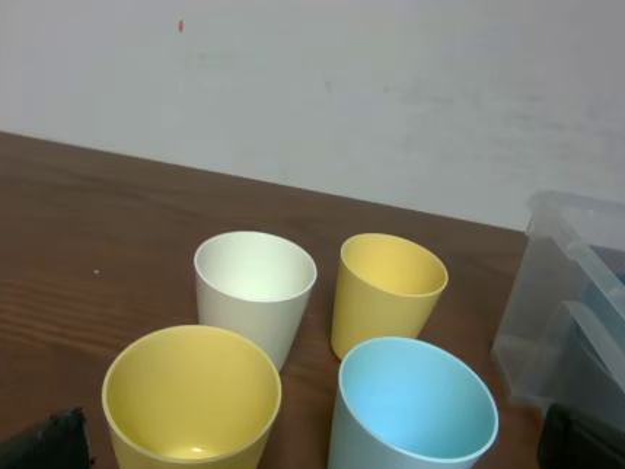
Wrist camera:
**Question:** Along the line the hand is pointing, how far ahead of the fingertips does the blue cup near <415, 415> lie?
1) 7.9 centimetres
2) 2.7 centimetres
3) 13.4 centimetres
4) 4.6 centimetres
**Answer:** 3

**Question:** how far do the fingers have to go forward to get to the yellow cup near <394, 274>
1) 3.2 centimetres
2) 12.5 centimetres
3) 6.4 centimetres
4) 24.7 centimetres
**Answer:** 4

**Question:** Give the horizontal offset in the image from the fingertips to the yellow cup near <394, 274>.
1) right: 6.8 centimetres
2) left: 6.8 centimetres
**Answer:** 1

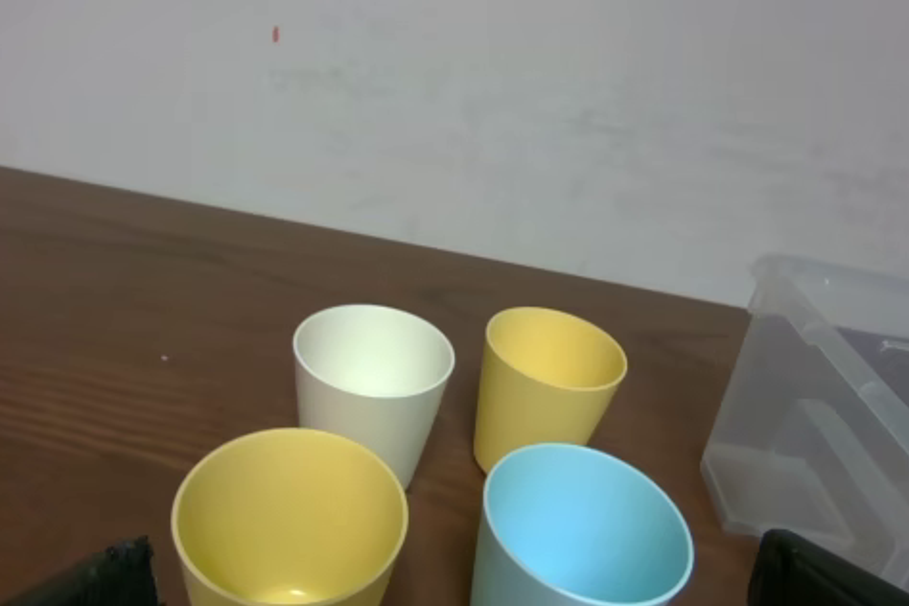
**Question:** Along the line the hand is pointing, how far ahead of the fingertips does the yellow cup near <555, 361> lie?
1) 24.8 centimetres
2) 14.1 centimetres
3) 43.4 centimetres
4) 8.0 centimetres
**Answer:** 1

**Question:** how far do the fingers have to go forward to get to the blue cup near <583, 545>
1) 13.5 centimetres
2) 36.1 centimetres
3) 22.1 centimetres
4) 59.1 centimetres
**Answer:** 1

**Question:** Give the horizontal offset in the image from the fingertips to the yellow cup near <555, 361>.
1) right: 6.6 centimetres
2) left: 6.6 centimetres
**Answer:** 1

